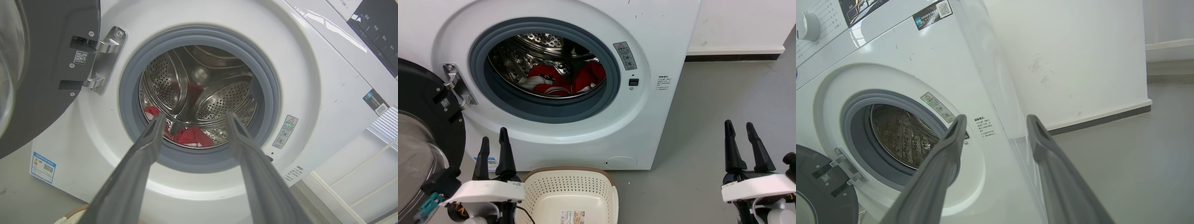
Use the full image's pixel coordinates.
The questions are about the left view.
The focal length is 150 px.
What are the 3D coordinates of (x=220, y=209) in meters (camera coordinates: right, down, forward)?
(0.064, 0.291, 0.431)

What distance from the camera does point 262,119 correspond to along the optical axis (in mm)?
334

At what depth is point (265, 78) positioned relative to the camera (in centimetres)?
28.8

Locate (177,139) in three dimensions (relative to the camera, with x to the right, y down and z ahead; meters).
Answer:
(-0.074, 0.118, 0.569)

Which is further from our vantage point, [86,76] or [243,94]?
[243,94]

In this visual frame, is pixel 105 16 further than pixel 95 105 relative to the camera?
No

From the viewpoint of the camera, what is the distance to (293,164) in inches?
13.69

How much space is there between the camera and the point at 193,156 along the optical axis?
431mm

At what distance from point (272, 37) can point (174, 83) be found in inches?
20.29

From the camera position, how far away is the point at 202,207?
430mm

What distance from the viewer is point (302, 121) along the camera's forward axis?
12.64 inches

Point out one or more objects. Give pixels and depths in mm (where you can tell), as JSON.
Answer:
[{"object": "clothes", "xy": [193, 137], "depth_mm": 579}, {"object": "steel drum", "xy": [199, 93], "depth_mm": 721}, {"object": "open glass door", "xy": [37, 77]}]

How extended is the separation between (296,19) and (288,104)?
0.512 feet

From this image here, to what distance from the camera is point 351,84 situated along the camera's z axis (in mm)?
269

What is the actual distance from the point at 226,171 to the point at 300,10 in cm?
36.7

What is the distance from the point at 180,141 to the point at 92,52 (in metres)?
0.392

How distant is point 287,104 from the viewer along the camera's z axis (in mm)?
310

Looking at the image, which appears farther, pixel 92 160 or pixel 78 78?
pixel 92 160
